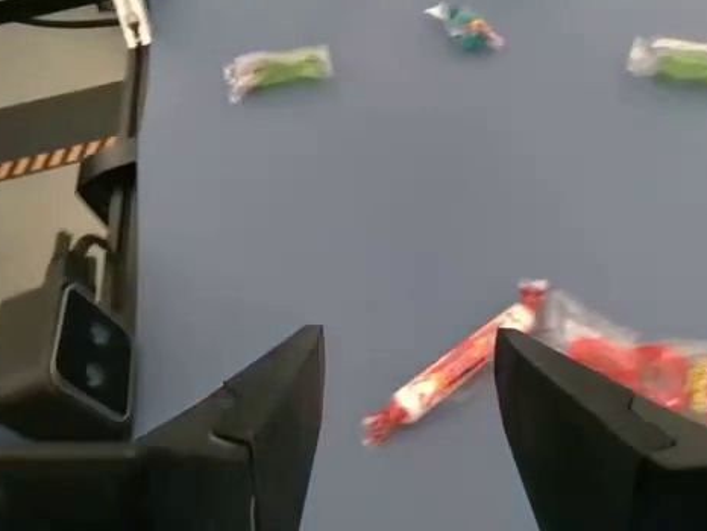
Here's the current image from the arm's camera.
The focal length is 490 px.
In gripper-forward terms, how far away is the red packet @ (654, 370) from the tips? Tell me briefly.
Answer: About 2.1 inches along the axis.
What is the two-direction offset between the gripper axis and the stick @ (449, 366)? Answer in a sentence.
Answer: Move the gripper 0.7 inches right and 1.7 inches down.
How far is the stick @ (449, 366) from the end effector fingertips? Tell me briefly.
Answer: approx 3.0 inches
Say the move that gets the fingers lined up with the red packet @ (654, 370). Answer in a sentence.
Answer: Translate 3.6 inches right and 1.7 inches down.
